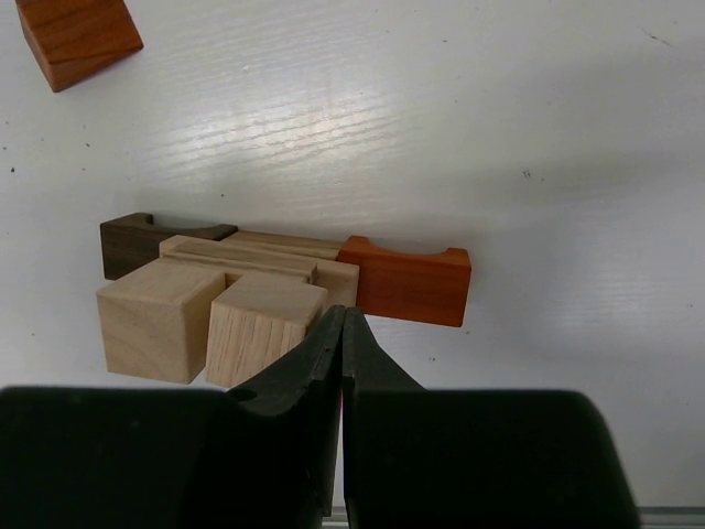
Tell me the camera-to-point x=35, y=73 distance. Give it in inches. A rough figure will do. The depth is 9 inches.
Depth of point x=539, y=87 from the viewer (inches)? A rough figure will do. It's 7 inches away.
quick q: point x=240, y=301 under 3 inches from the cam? no
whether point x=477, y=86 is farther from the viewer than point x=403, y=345 no
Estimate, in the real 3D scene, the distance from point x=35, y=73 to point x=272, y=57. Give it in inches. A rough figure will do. Just about 5 inches.
